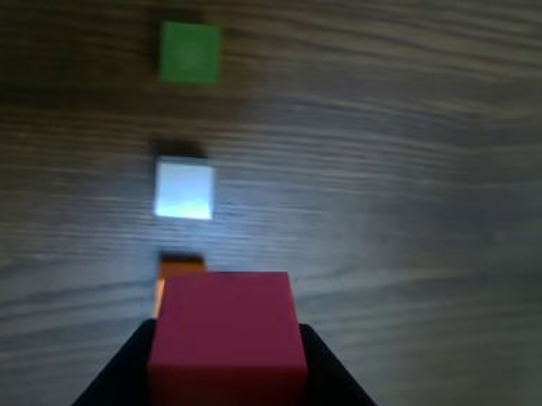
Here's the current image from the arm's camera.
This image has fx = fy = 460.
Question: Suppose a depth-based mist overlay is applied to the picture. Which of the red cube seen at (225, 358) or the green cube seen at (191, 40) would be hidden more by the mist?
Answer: the green cube

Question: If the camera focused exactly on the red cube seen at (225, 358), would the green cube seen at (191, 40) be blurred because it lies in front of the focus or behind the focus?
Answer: behind the focus

